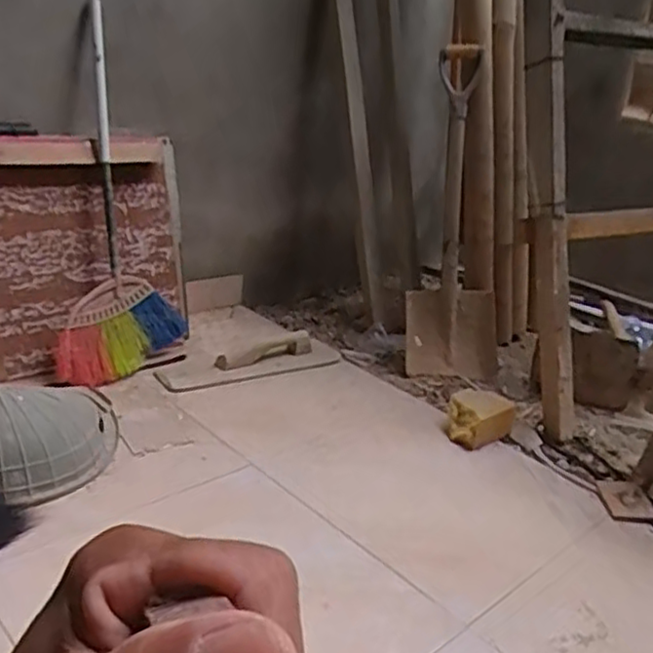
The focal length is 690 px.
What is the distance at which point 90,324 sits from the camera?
59.52 inches

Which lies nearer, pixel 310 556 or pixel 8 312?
pixel 310 556

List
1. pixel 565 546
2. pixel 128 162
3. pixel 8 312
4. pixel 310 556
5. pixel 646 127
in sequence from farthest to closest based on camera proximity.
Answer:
pixel 646 127
pixel 128 162
pixel 8 312
pixel 565 546
pixel 310 556

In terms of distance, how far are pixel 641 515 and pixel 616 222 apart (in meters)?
0.74

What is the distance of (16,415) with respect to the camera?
1.11 m

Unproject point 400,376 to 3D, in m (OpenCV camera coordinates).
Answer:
(0.185, 0.126, 1.734)

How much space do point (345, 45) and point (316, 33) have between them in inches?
3.95

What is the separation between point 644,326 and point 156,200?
1.47 m

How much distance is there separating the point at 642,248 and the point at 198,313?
1280 mm

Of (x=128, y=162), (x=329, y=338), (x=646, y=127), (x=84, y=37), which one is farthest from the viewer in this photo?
(x=646, y=127)

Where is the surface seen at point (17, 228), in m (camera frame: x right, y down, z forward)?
(-0.670, -0.212, 1.496)

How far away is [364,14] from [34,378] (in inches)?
64.73

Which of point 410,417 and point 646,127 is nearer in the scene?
point 410,417

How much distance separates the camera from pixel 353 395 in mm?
1578

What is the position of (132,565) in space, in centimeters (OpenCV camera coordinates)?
(-4.8, 5.9, 17.0)

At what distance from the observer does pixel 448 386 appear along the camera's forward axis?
1.72 metres

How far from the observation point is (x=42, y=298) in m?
1.47

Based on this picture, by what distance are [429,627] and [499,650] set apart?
0.315 ft

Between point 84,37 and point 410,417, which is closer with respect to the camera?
point 410,417

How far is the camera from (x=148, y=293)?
5.261ft

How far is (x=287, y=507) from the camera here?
1.15 m

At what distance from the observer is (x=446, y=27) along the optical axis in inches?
105.60

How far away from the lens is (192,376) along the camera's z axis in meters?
1.55
